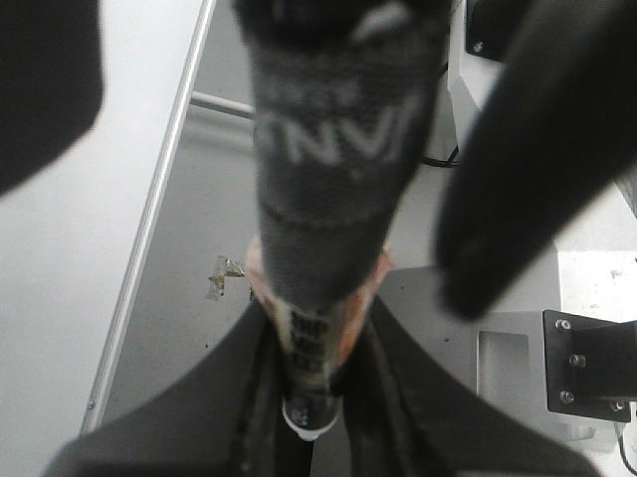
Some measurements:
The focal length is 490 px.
viewer distance to pixel (190, 419) = 6.7 centimeters
pixel (219, 426) distance from viewpoint = 6.5 centimeters
farthest of pixel (60, 62) and pixel (112, 18) = Pixel (112, 18)
